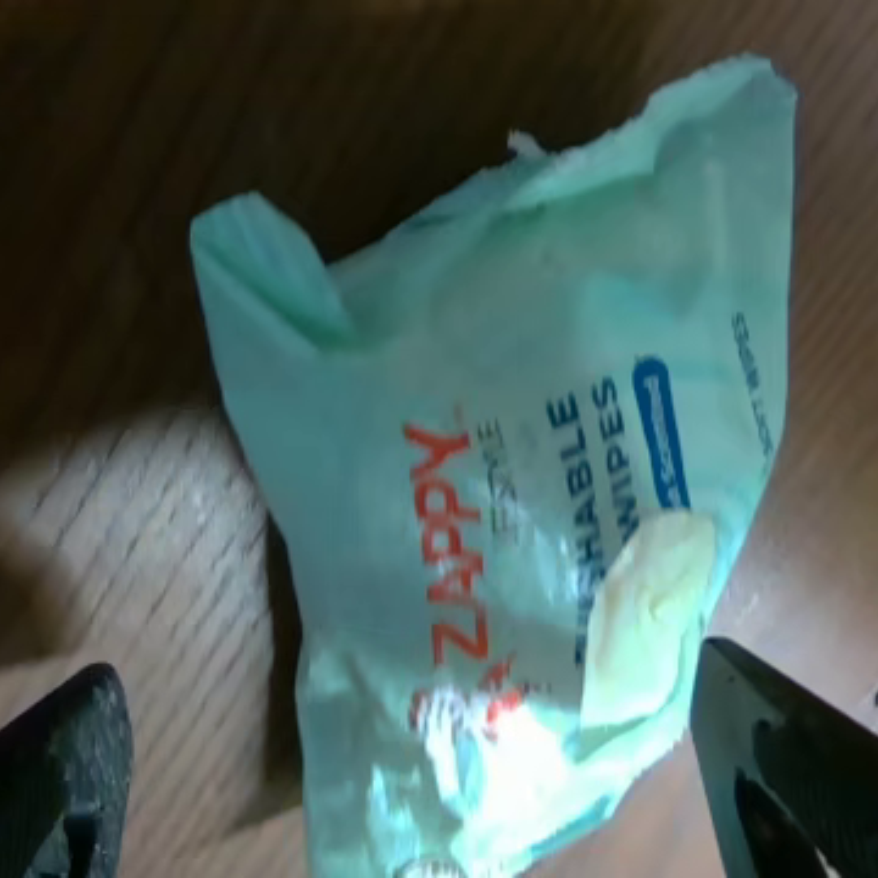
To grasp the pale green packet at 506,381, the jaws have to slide right.
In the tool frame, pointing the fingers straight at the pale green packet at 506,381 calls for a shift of 1.2 cm right and 4.2 cm up.
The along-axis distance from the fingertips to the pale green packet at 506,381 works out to 0.6 cm.
